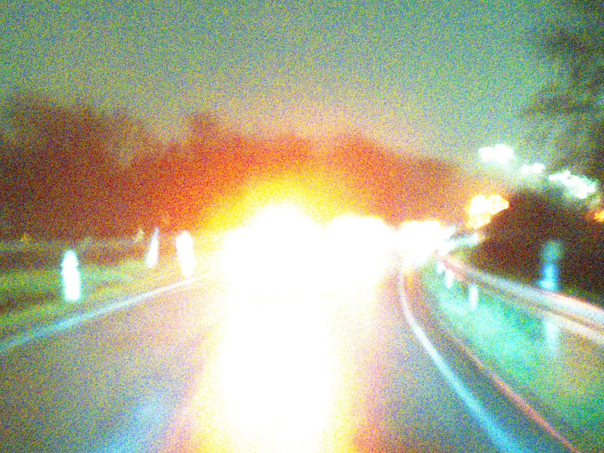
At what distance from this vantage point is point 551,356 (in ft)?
22.4

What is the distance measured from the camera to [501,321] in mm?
9192

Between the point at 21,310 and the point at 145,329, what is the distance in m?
3.74

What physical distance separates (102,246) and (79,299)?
19099mm

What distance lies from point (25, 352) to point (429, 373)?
461 centimetres

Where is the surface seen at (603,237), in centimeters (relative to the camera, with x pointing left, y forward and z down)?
(-503, 1086, 17)

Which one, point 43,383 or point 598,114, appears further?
point 598,114

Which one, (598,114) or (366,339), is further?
(598,114)

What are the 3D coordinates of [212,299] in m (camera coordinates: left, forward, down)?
(1.69, 12.32, 1.33)

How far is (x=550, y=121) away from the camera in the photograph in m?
31.5

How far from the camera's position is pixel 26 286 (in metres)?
15.5

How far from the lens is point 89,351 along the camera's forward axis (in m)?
7.44

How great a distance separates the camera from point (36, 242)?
1075 inches

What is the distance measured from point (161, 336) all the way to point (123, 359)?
52.0 inches

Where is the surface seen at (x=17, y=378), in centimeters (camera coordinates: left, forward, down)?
(275, 627, 140)

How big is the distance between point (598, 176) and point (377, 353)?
18.7 ft

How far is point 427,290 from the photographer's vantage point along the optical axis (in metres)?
13.9

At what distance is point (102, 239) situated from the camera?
100 feet

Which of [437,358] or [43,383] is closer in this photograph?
[43,383]

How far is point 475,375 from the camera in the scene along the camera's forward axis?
6.75 m

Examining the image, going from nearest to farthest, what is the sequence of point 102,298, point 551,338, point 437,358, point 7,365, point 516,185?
point 7,365 → point 437,358 → point 551,338 → point 102,298 → point 516,185

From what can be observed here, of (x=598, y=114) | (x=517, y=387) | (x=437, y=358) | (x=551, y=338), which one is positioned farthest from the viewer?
(x=598, y=114)

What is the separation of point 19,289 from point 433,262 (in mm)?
12688
